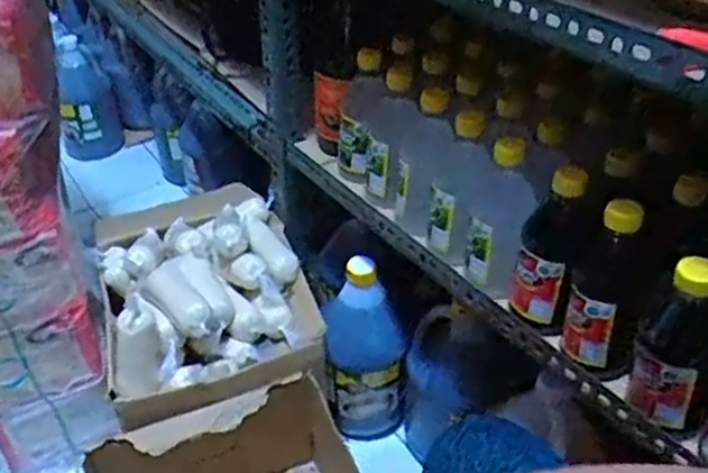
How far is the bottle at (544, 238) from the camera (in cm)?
70.0
